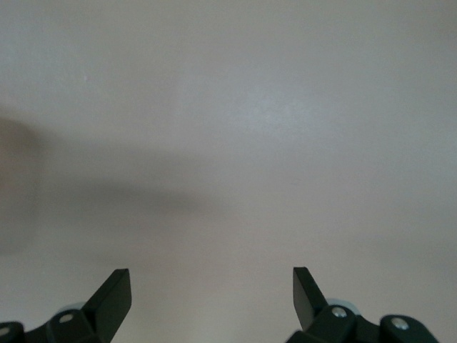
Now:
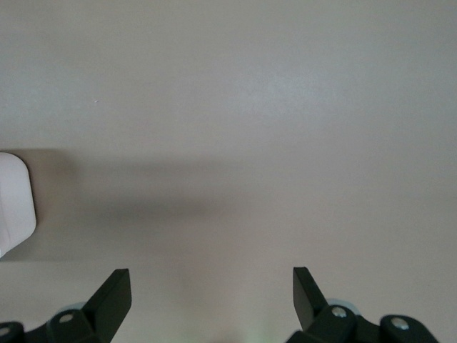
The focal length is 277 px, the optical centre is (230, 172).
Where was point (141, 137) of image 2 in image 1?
[131, 130]
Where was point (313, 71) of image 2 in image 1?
[335, 102]
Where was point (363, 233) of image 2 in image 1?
[349, 281]
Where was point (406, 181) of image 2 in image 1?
[403, 235]
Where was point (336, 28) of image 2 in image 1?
[368, 63]
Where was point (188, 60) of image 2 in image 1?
[204, 57]
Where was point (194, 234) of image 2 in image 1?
[168, 251]
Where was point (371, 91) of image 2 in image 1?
[389, 136]
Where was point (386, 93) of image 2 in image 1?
[403, 142]
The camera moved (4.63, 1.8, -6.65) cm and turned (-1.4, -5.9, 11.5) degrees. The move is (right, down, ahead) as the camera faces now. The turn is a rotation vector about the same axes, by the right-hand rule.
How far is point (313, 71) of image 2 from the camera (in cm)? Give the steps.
In image 1: (335, 102)
Lens distortion: small
Without the rotation = (335, 102) rotated by (1.4, 5.9, -11.5) degrees = (352, 68)
Disparity in x = 352 - 313 = 39 px
Pixels from centre = 352 - 230 = 122 px
Depth = (focal length * move right - pixels from centre * move ahead) / disparity = (277 * 4.63 - 122 * (-6.65)) / 39 = (1282.51 - (-811.3)) / 39 = 2093.81 / 39 = 53.7 cm
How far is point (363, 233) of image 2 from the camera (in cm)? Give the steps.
In image 1: (349, 281)
Lens distortion: small
Without the rotation = (349, 281) rotated by (1.4, 5.9, -11.5) degrees = (403, 249)
Disparity in x = 403 - 363 = 40 px
Pixels from centre = 403 - 230 = 173 px
Depth = (focal length * move right - pixels from centre * move ahead) / disparity = (277 * 4.63 - 173 * (-6.65)) / 40 = (1282.51 - (-1150.45)) / 40 = 2432.96 / 40 = 60.8 cm
